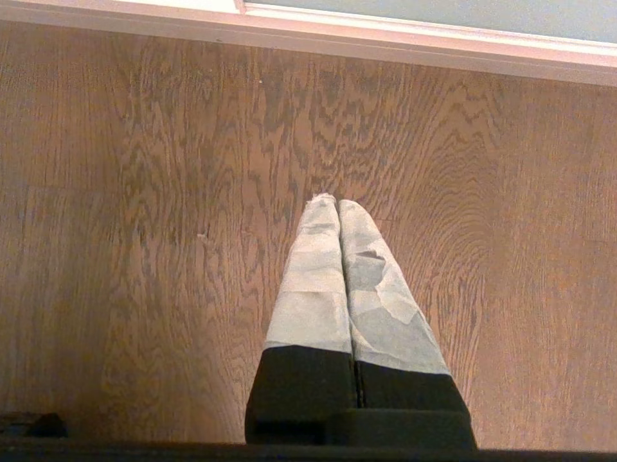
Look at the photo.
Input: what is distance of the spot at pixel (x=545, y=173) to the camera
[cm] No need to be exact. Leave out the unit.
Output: 58
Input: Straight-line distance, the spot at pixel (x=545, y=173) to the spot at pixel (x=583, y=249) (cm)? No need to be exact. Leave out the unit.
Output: 12
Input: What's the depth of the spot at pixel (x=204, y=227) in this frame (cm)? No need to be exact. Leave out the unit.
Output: 55
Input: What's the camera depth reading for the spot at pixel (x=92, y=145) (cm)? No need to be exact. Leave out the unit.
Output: 55
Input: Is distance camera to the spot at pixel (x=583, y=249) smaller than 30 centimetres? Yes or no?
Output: no
